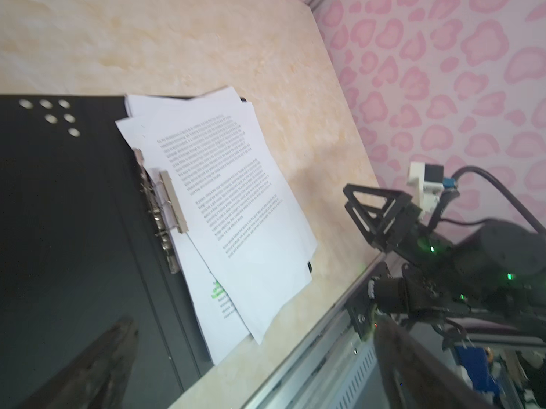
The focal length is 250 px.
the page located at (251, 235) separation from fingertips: 10 inches.
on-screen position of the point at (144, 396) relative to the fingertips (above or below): Below.
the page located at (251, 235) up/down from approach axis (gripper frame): Down: 5 inches.
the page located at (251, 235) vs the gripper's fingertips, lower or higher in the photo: Higher.
